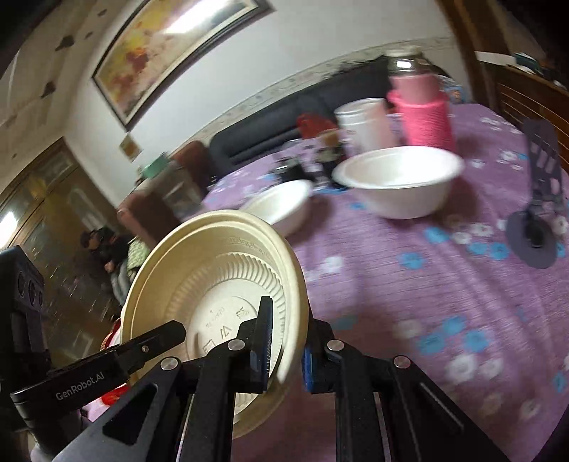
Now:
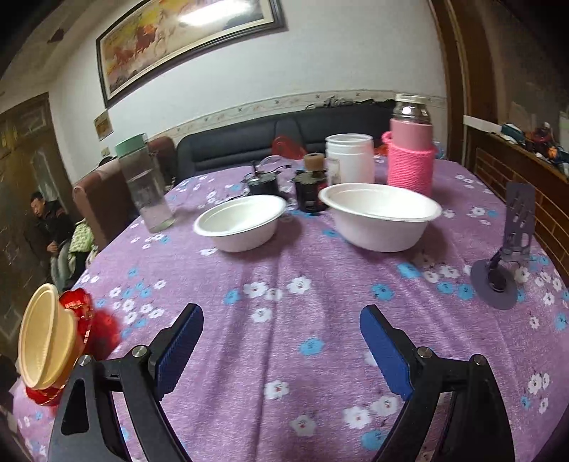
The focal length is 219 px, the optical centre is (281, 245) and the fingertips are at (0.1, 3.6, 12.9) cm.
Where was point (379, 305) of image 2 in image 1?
[409, 275]
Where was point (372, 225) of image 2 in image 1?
[389, 196]
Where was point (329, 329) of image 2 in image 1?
[362, 304]
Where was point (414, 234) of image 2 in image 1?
[434, 196]
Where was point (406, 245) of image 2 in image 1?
[428, 209]
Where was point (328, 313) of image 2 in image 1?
[360, 288]
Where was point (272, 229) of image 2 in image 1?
[301, 214]
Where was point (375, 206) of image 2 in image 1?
[394, 173]
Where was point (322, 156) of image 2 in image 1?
[336, 132]
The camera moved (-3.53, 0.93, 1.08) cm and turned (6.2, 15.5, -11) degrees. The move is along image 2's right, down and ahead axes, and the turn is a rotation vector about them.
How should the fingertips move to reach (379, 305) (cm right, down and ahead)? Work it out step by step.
Match in image 1: (409, 275)
Lens distortion: too large to triangulate
Estimated depth ≈ 19.4 cm
Right of the camera ≈ 9.6 cm
Down from the camera ≈ 5.9 cm
Offset = (right, down, depth) - fingertips = (9.6, 5.9, 19.4) - (0.1, 3.6, 12.9) = (9.5, 2.3, 6.5) cm
Would closing now pinch that exact spot? no
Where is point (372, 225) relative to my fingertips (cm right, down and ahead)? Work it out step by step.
Match in image 1: (389, 196)
Lens distortion: too large to triangulate
Estimated depth ≈ 20.1 cm
Right of the camera ≈ 9.0 cm
Down from the camera ≈ -1.9 cm
Offset = (right, down, depth) - fingertips = (9.0, -1.9, 20.1) - (0.1, 3.6, 12.9) = (8.9, -5.5, 7.2) cm
Would closing now pinch that exact spot? no
